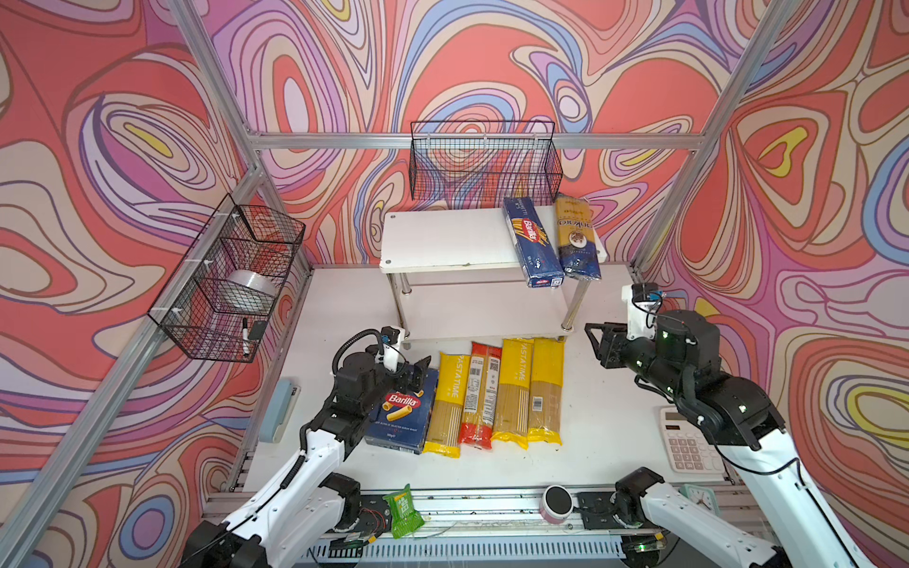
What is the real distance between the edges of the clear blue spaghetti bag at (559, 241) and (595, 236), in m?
0.09
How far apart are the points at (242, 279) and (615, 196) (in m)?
1.05
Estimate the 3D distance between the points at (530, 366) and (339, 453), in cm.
56.9
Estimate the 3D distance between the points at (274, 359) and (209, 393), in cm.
26.2
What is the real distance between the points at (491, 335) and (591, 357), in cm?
30.2
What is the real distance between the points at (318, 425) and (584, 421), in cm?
64.3
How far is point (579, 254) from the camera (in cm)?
73.5
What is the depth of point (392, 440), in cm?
78.1
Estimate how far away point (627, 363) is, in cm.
56.2
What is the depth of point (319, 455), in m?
0.53
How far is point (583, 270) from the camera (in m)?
0.71
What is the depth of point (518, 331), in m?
0.99
